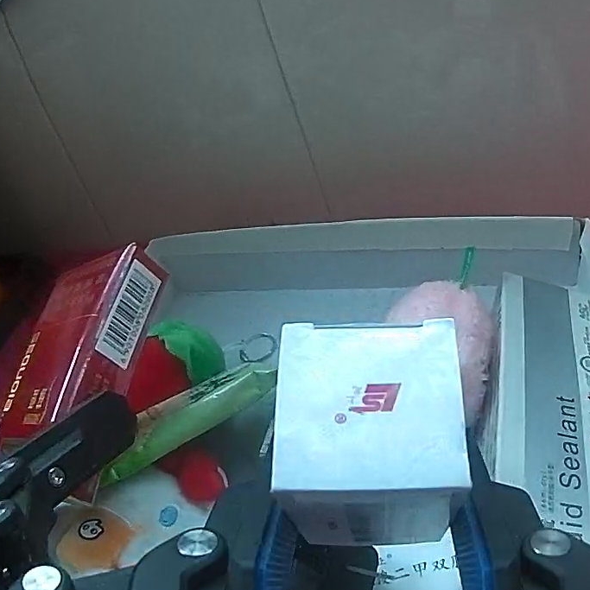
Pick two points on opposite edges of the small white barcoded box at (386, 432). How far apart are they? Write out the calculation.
Real size ~ 3.2 cm
Edge pixels: (275, 435), (465, 430)
Apparent size = sqrt((465 - 275)**2 + (435 - 430)**2) = 190 px
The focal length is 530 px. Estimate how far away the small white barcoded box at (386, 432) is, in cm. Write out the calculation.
Distance = focal length * real size / apparent size = 530 * 3.2 / 190 = 8.9 cm
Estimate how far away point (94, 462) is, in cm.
12.9
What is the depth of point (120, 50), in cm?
28.2
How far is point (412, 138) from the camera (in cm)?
29.0
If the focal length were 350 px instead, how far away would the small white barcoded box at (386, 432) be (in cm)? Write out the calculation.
Distance = focal length * real size / apparent size = 350 * 3.2 / 190 = 5.9 cm
